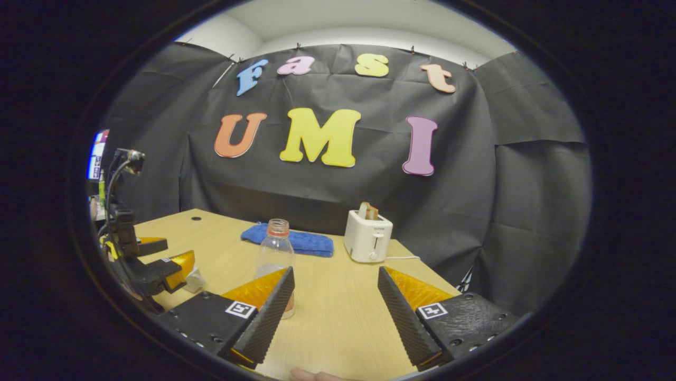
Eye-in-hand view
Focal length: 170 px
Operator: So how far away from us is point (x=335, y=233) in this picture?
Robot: approx. 79.3 cm
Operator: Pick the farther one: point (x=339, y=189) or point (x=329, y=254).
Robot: point (x=339, y=189)
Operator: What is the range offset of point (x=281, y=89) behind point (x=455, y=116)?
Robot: approx. 17.3 cm
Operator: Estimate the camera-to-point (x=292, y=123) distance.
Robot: approx. 76.6 cm
